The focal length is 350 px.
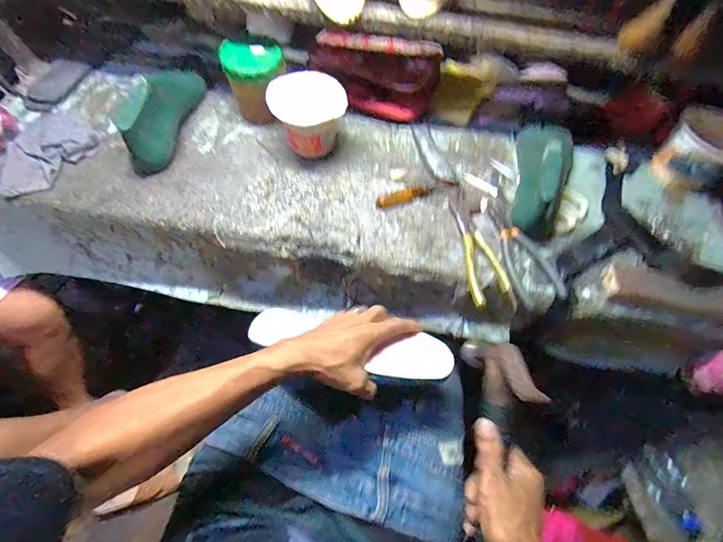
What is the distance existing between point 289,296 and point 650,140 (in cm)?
67.9

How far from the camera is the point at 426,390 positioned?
1.756ft

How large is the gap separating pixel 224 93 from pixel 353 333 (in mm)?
477

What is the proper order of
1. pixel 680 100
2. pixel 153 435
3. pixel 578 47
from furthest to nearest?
pixel 680 100 > pixel 578 47 > pixel 153 435

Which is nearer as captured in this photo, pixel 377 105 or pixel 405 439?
pixel 405 439

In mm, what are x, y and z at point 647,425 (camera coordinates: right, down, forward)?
(623, 337, 768)

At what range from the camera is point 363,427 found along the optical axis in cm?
51.9

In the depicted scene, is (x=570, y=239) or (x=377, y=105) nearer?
(x=570, y=239)

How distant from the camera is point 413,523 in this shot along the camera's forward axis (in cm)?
44.4

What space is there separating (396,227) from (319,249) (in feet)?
0.388

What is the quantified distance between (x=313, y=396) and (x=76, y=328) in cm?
56.7

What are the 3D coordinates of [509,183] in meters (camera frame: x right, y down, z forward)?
(0.244, -0.144, 0.579)

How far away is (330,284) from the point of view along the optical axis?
0.549m

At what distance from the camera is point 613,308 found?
1.614 feet

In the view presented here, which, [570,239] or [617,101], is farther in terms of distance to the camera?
[617,101]

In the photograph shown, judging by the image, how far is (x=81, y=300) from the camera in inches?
28.24

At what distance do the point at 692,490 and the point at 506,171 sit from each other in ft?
2.345

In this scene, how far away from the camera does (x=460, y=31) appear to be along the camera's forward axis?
1.549ft

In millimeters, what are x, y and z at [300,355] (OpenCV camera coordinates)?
(-68, 94, 392)

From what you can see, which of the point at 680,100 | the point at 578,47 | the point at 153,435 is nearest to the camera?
the point at 153,435

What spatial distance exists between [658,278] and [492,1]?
47.3 centimetres

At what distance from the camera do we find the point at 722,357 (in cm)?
52.5

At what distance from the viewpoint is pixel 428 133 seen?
613 mm
